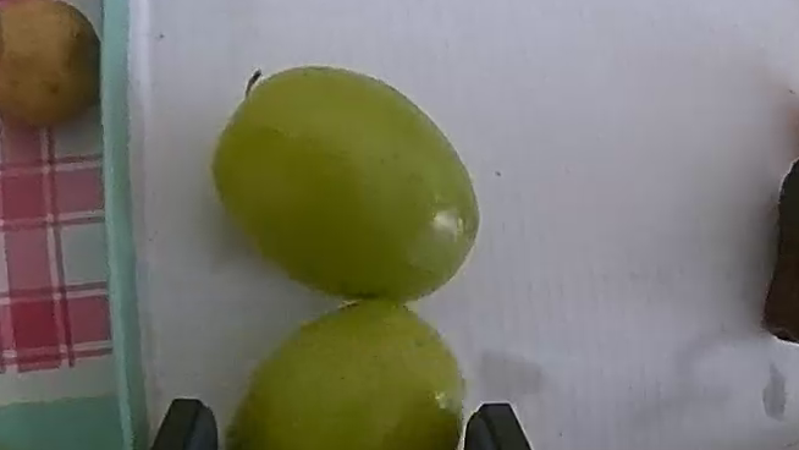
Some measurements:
- I'm curious how wide the green oval fruit at [336, 175] is.
a: 1.0 inches b: 0.5 inches c: 1.9 inches d: 3.6 inches
- c
- Range to the green oval fruit at [336, 175]?
a: 4.9 inches b: 7.6 inches
- a
